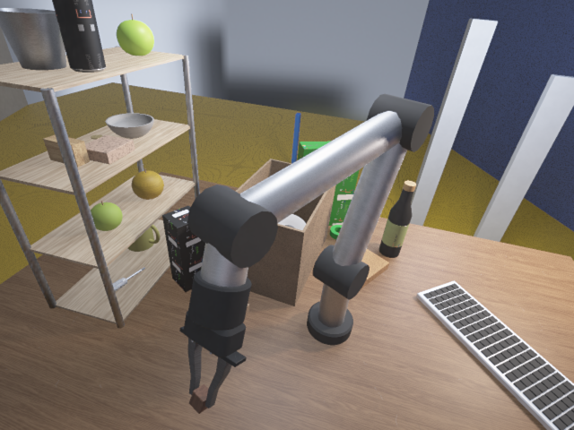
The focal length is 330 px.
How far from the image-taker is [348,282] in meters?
0.602

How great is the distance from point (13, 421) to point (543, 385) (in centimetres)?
95.6

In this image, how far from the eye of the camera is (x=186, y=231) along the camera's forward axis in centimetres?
71.5

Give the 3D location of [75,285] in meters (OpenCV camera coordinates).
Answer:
(-0.501, 0.167, 0.785)

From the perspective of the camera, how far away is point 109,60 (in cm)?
63.0

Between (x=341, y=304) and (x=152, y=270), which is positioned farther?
(x=152, y=270)

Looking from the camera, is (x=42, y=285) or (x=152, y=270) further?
(x=152, y=270)

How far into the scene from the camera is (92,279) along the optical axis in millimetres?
803

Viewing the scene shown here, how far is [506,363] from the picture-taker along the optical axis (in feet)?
2.237

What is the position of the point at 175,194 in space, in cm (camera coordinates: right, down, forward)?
(-28.8, -5.2, 85.3)

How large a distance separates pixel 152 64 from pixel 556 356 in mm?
1045

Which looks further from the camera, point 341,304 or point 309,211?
point 309,211

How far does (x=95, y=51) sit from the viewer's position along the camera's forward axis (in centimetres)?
52.6

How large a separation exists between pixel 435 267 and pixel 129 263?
2.749ft

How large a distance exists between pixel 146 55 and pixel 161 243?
19.04 inches

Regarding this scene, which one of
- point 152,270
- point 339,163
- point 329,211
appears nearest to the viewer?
point 339,163

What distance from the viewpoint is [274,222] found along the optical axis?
40.6cm

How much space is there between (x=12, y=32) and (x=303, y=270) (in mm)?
664

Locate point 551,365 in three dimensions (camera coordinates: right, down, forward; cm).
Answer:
(55.1, 31.3, 69.0)

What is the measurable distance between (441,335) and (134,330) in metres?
0.676

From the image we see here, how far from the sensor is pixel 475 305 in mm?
809

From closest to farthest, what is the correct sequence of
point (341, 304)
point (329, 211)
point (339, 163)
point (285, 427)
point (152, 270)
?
point (339, 163) < point (285, 427) < point (341, 304) < point (152, 270) < point (329, 211)

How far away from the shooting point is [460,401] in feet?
2.049
